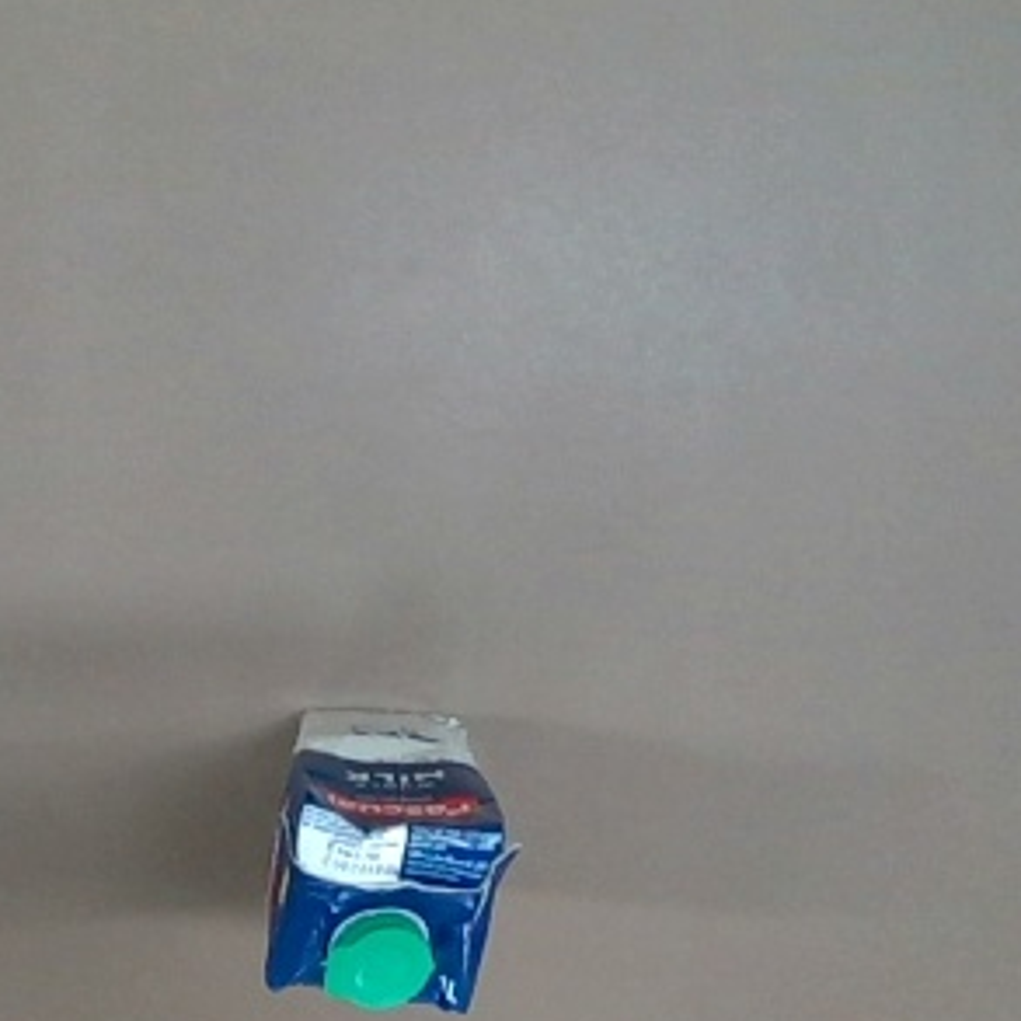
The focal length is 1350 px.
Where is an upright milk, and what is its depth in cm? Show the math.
Pixel: (388, 904)
Opposite edges: (277, 837), (500, 881)
Span in the image = sqrt((500 - 277)^2 + (881 - 837)^2) = 227 px
Real span ≈ 7.3 cm
Depth = focal length * real span / span in the image = 1350 * 7.3 / 227 = 43.4 cm
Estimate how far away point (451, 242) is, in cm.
59.0
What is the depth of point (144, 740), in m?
0.628
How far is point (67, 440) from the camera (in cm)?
60.8
